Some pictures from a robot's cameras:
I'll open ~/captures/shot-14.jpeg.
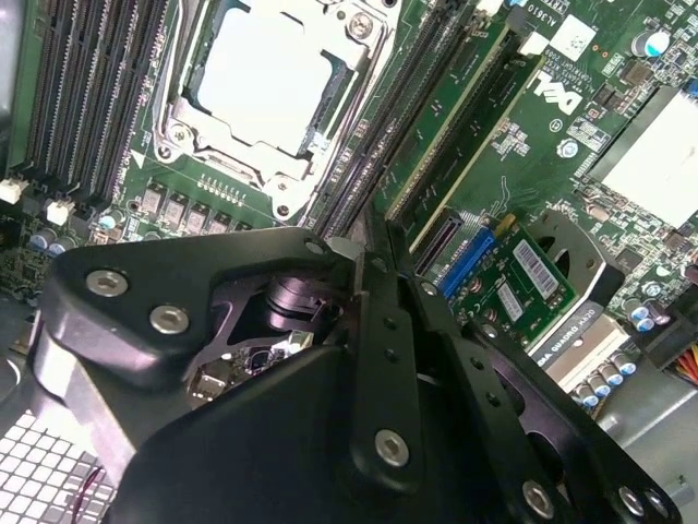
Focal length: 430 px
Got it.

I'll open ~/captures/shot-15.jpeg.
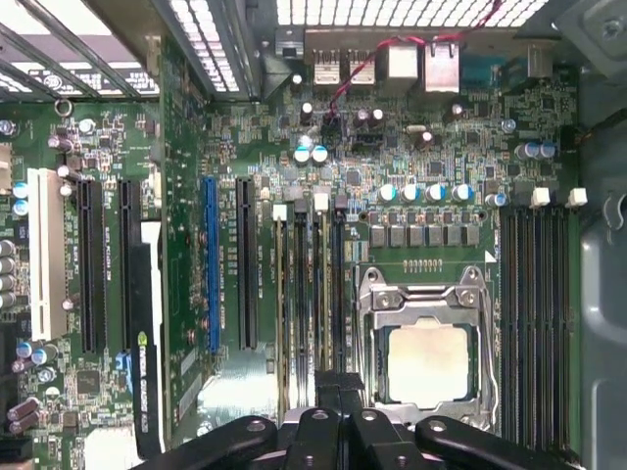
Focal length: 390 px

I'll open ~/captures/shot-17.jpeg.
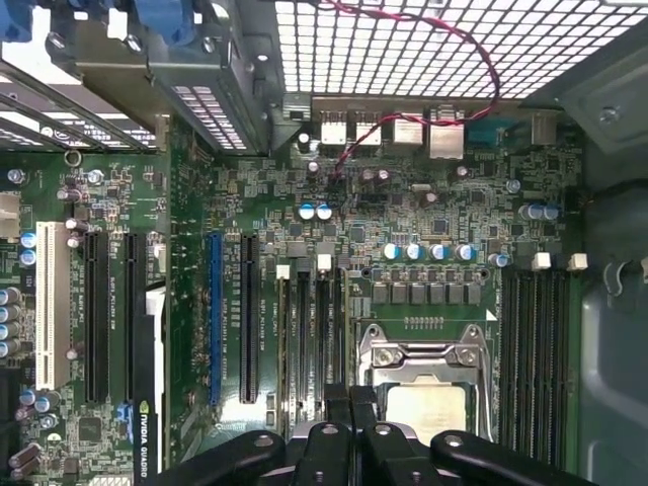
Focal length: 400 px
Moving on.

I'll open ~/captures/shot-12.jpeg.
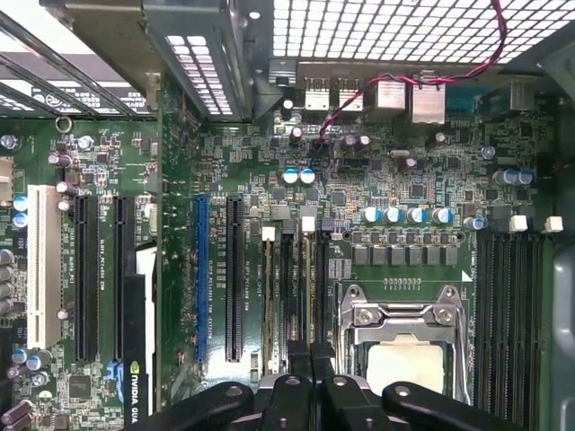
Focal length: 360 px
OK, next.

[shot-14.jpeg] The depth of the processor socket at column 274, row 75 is 163 millimeters.
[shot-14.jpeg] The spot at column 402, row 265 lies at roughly 142 millimeters from the camera.
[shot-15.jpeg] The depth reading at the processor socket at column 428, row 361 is 207 millimeters.
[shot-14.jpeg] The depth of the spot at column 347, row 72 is 163 millimeters.
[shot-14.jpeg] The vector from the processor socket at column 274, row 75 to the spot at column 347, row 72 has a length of 28 millimeters.
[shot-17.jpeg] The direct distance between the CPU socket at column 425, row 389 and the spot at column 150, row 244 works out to 168 millimeters.
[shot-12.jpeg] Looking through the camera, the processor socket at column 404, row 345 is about 199 millimeters away.
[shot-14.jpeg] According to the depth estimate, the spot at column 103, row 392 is 66 millimeters from the camera.
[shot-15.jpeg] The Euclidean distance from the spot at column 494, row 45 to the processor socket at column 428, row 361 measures 165 millimeters.
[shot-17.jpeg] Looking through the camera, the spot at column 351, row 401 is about 140 millimeters away.
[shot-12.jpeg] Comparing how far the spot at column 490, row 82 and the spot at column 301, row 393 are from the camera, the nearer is the spot at column 301, row 393.
